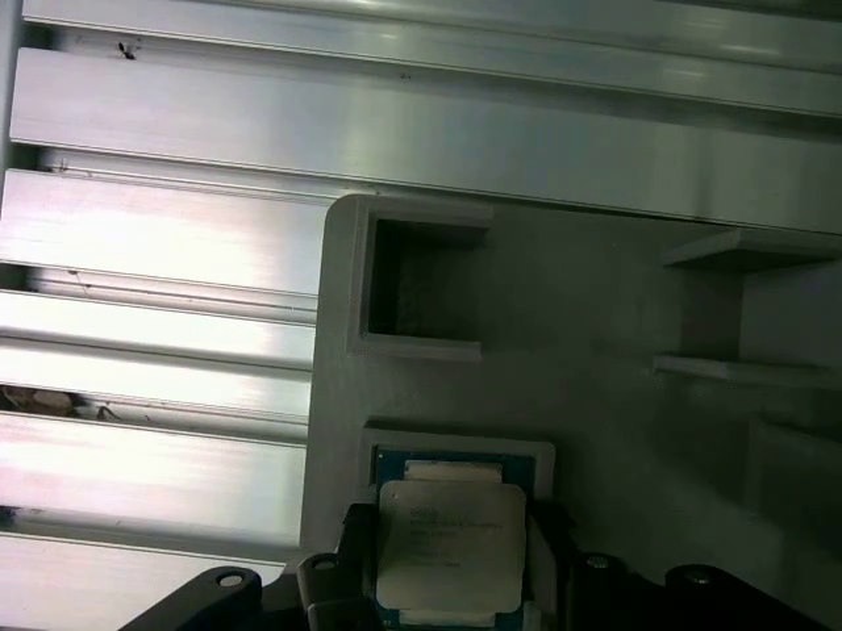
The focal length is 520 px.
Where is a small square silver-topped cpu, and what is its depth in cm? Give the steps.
Pixel: (451, 535)
Opposite edges: (381, 550), (523, 554)
Size in pixels = √((523 - 381)² + (554 - 550)²) = 142 px
True size ≈ 4.1 cm
Distance from the camera = focal length · true size / size in pixels = 520 · 4.1 / 142 = 15.0 cm
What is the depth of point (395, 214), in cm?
12.8
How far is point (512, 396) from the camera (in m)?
0.164
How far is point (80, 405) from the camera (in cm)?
17.3
